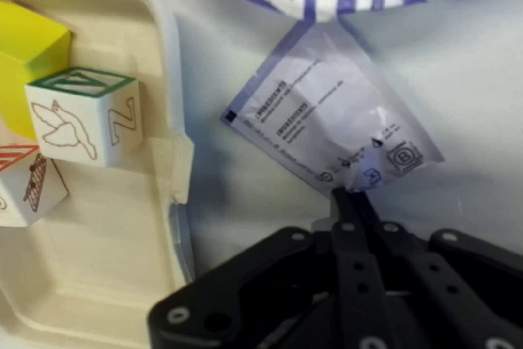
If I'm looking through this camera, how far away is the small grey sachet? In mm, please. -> ~148 mm
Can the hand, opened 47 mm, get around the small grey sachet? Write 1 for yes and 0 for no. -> 0
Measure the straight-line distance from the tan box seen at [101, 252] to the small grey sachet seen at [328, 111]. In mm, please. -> ~169 mm
